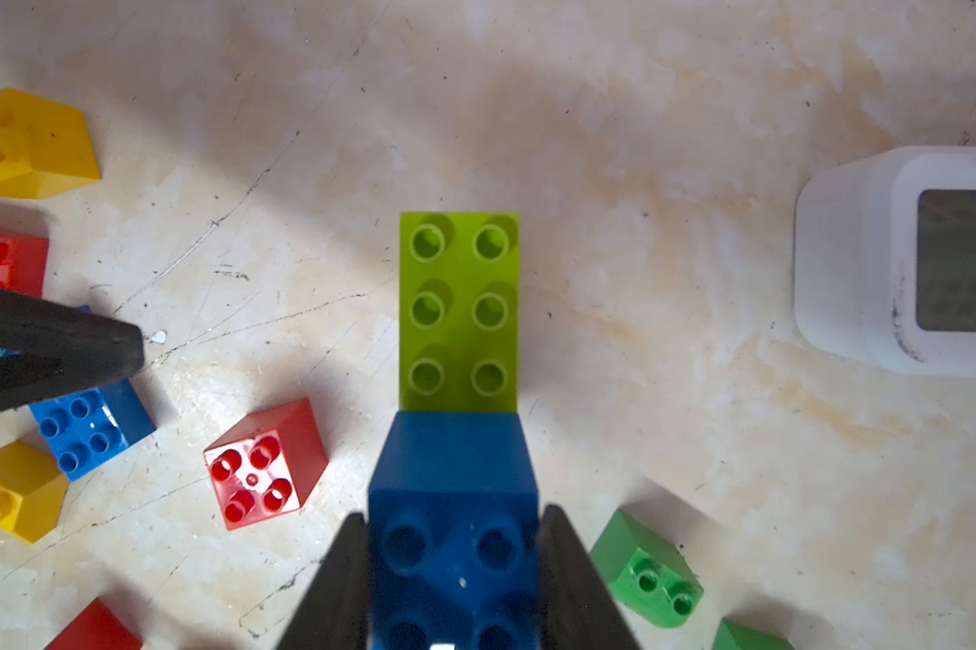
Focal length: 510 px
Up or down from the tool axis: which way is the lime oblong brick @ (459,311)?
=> Up.
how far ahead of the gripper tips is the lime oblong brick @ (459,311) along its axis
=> 5 centimeters.
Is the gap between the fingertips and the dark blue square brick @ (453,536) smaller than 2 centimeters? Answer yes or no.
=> Yes.
